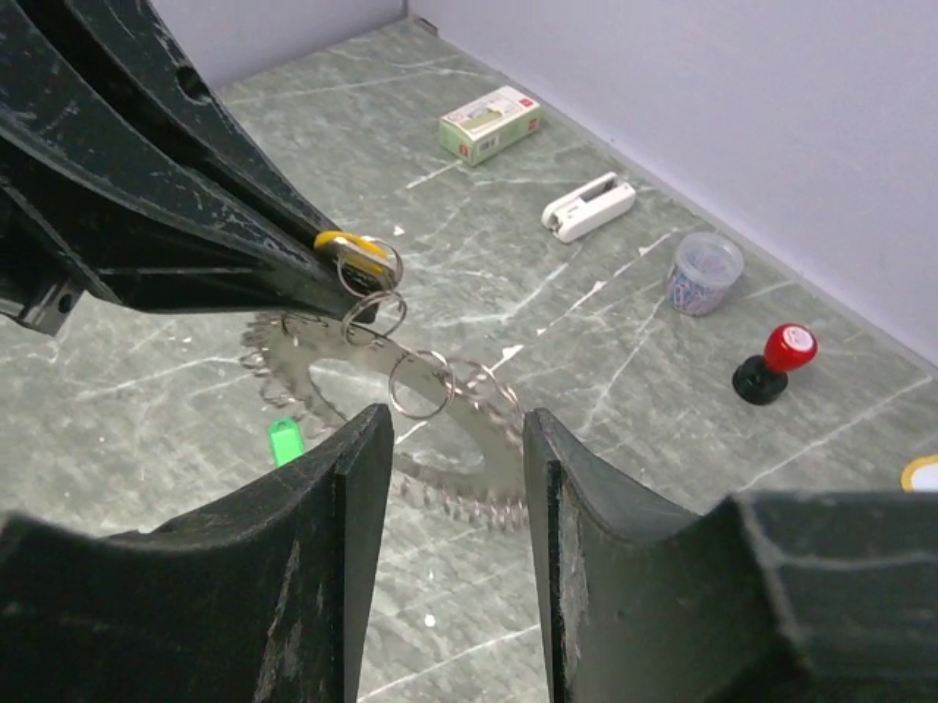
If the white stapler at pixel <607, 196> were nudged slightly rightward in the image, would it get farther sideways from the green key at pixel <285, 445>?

Yes.

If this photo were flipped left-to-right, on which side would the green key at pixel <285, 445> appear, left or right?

Right.

